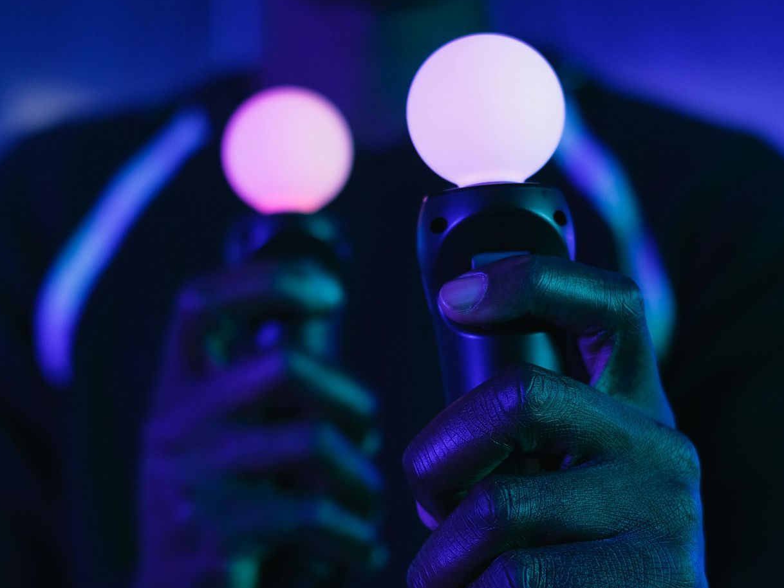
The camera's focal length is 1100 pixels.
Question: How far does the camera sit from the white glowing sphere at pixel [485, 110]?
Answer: 32.3 cm

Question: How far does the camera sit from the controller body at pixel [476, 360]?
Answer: 30.9 cm

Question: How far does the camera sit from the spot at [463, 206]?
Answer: 31.0 cm

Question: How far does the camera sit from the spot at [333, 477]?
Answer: 45.1 cm

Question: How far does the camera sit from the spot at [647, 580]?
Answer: 30.9 cm

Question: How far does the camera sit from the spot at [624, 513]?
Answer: 31.0 cm

